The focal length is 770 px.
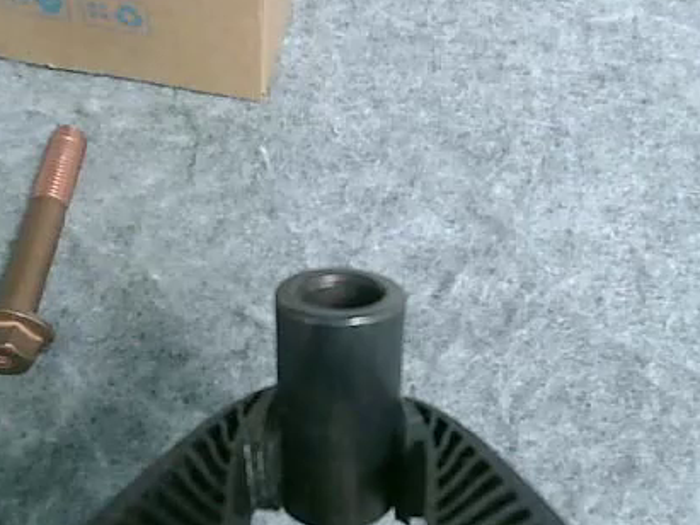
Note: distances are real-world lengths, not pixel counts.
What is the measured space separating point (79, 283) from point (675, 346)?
6.21 inches

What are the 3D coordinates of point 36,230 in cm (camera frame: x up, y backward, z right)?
(0.8, -19.9, -7.9)

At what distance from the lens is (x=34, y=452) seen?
0.578ft

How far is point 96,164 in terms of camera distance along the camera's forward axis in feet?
0.729

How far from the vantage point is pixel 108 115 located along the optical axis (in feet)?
0.764

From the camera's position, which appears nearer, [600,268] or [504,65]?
[600,268]

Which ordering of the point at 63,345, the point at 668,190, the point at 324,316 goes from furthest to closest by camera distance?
the point at 668,190
the point at 63,345
the point at 324,316

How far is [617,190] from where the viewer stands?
0.763ft

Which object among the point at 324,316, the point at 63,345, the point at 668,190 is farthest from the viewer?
the point at 668,190

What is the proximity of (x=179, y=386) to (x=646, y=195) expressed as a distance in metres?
0.148

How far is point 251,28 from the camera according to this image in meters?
0.216

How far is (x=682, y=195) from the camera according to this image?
0.233m

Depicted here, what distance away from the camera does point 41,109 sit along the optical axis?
0.232 metres

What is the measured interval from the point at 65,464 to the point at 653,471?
13.8 cm

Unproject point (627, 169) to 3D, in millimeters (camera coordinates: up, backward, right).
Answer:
(29, -237, 87)

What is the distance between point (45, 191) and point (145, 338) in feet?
0.163

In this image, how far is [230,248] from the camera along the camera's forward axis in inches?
8.26

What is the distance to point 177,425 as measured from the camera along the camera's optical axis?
0.596ft

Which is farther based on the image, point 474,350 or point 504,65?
point 504,65

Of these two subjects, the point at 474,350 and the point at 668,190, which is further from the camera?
the point at 668,190

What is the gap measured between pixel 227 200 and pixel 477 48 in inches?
4.15

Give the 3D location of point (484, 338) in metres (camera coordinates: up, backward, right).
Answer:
(-0.020, -0.201, 0.036)

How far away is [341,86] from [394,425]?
155 mm
